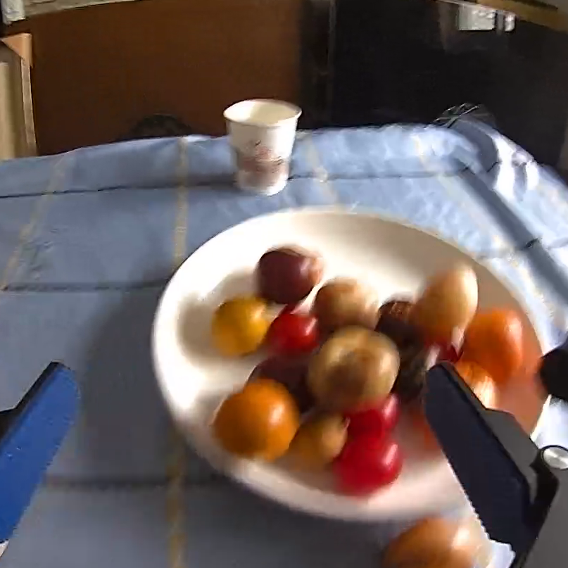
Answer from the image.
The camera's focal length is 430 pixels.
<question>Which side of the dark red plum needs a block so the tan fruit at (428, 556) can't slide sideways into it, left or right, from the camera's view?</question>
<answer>Right.</answer>
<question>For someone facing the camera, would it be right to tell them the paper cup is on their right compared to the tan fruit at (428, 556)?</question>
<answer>Yes.</answer>
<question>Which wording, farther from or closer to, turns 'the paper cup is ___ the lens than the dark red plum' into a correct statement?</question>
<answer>Farther from.</answer>
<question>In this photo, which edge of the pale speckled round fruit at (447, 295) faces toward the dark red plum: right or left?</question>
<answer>Left.</answer>
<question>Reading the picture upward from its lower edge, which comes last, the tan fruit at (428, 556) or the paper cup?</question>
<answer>The paper cup.</answer>
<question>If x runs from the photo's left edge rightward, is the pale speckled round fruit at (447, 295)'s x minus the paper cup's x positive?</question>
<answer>Yes.</answer>
